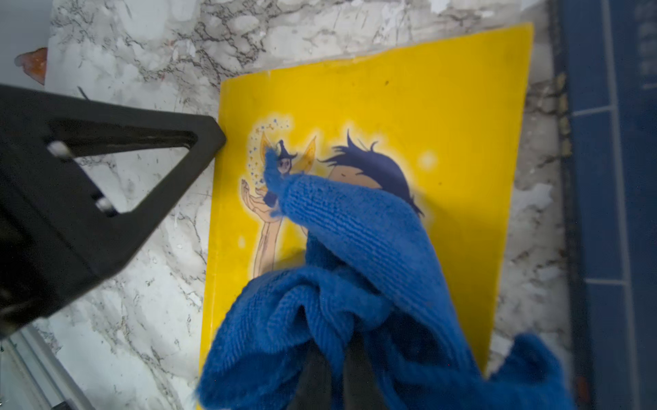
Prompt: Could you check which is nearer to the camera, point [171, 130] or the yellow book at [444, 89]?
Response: yellow book at [444, 89]

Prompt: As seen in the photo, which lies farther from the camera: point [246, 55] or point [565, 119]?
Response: point [246, 55]

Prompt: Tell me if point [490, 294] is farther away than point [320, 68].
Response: no

